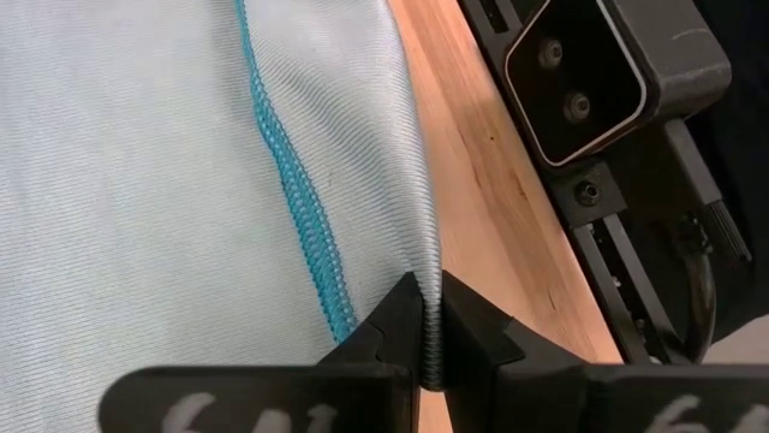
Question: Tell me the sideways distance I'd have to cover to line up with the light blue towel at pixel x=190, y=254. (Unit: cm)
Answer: Left 7.2 centimetres.

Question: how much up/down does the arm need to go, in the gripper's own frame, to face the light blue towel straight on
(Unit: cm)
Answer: Up 0.4 centimetres.

